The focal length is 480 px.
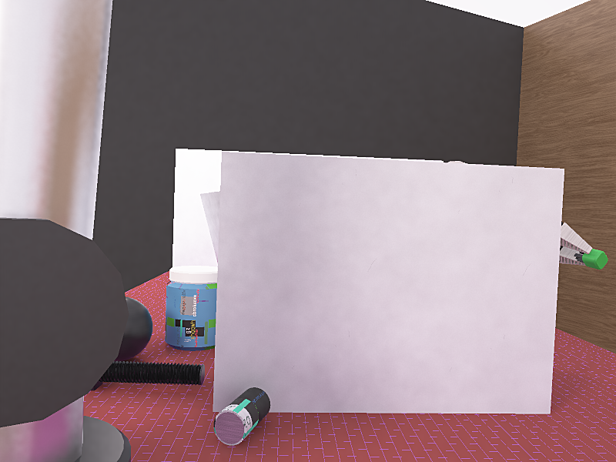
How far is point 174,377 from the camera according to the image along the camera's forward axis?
17.47 inches

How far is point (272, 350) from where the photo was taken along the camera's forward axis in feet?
1.335

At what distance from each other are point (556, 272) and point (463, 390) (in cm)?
13.4

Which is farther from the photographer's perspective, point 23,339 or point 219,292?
point 219,292

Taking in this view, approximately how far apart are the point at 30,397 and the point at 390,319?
28.1cm

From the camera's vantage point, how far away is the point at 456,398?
42.2cm

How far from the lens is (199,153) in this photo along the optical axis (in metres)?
1.394

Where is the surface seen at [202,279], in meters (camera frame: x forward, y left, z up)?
(0.574, 0.127, -0.058)

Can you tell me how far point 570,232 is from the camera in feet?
2.603

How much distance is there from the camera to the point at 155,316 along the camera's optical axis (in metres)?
0.757

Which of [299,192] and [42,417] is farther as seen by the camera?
[299,192]

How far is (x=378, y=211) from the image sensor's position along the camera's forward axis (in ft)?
1.345

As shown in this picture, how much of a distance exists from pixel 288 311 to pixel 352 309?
55 mm

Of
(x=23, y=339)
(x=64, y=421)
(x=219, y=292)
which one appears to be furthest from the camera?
(x=219, y=292)

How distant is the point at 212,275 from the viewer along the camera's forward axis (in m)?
0.581

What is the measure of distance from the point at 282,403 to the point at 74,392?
0.715 ft

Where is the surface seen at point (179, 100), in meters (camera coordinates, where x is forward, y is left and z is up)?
(2.794, 0.750, 0.764)

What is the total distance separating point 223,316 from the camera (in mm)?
403

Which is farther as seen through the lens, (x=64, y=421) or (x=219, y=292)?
(x=219, y=292)

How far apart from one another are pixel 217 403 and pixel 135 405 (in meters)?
0.073

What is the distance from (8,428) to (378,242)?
28.7cm

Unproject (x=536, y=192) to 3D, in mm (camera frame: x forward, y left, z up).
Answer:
(421, -201, 34)

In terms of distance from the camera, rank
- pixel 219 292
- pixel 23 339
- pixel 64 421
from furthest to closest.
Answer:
pixel 219 292 → pixel 64 421 → pixel 23 339
